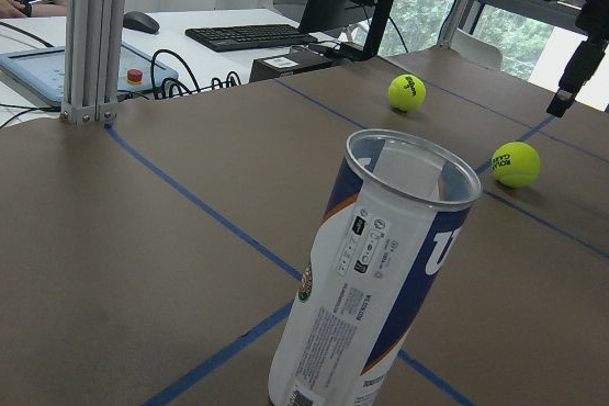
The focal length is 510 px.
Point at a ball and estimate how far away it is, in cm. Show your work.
Location: (515, 160)
Edges: (516, 142), (516, 187)
Apparent size = 187 - 142 = 45 px
Physical size ≈ 7.0 cm
Depth = focal length * physical size / apparent size = 510 * 7.0 / 45 = 79.3 cm
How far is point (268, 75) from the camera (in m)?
1.156
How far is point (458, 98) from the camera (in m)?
1.130
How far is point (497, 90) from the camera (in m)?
1.252
